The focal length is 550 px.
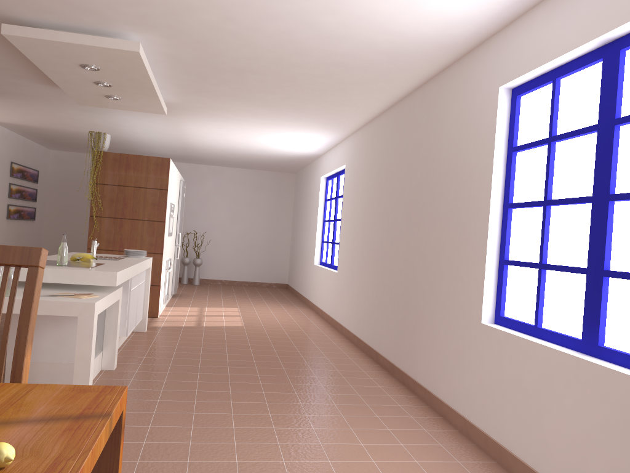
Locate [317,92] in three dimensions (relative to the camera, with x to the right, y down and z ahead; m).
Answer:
(0.02, -1.34, 5.09)

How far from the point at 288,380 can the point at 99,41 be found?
9.39 feet

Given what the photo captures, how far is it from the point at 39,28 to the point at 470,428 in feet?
13.1

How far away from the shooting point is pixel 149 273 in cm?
585

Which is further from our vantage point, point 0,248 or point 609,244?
point 609,244

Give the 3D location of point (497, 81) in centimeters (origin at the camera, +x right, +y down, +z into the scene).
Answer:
(111, -95, 333)

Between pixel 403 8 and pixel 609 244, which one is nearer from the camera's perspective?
pixel 609 244

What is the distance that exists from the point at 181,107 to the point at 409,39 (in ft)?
11.0

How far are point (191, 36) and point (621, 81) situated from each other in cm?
275

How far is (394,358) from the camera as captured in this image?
4.79 meters

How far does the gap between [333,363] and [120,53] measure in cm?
315

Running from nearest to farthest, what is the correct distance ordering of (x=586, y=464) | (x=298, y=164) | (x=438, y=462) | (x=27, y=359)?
(x=27, y=359), (x=586, y=464), (x=438, y=462), (x=298, y=164)

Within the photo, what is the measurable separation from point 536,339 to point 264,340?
356 centimetres

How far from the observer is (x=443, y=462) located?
2928mm

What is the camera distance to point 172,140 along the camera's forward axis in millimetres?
8539

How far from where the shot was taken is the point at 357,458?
9.48 ft

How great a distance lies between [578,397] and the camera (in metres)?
2.40

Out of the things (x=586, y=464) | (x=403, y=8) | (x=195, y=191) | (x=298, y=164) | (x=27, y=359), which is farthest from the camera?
(x=195, y=191)

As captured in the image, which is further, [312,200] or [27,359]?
[312,200]

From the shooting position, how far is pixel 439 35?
11.4 ft

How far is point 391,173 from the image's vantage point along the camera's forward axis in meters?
5.25

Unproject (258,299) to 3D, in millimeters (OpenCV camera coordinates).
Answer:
(-977, 1095, 9473)

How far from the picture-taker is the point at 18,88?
5840mm
